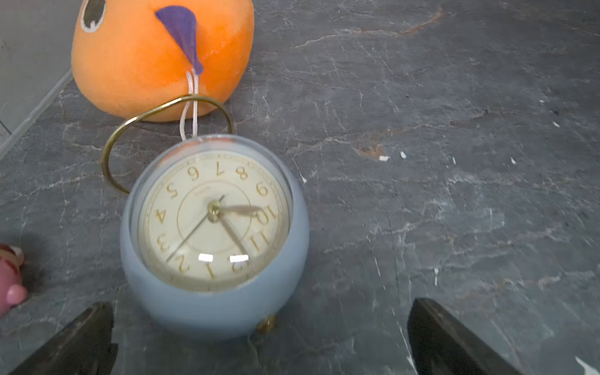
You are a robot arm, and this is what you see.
How far is the blue clock @ <214, 236> from where the picture was taken? A rough figure will do.
It's 5 in away.
Is the surface at <231, 110> nearer to the camera than the orange plush @ <163, 35>, or the other way round?
The closer one is the orange plush @ <163, 35>.
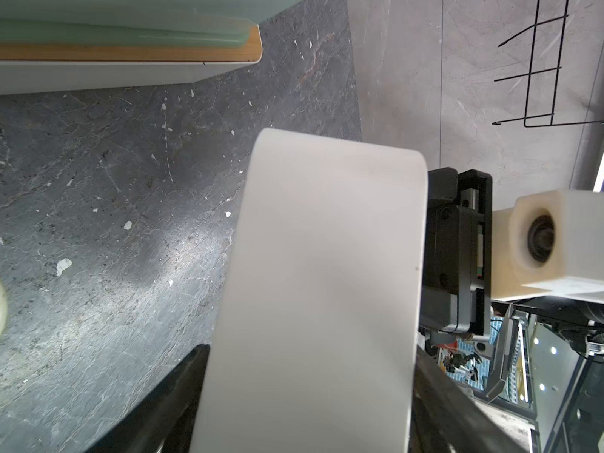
How far is the white box @ <317, 294> from where the picture was taken? A rough figure will do.
It's 3 in away.
Is the surface at <280, 167> nearer to the camera than the pale green box @ <102, 23>, or the other way round?
The closer one is the surface at <280, 167>.
